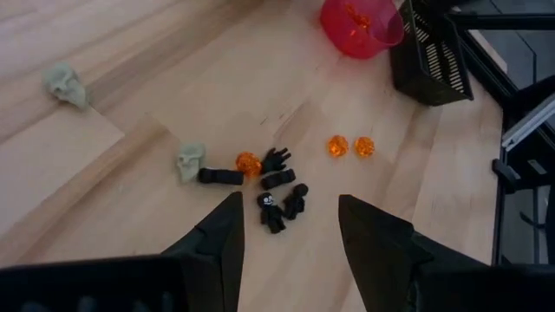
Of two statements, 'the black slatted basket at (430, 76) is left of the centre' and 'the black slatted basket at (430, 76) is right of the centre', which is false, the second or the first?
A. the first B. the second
A. the first
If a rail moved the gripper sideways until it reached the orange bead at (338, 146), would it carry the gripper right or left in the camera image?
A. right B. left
A. right
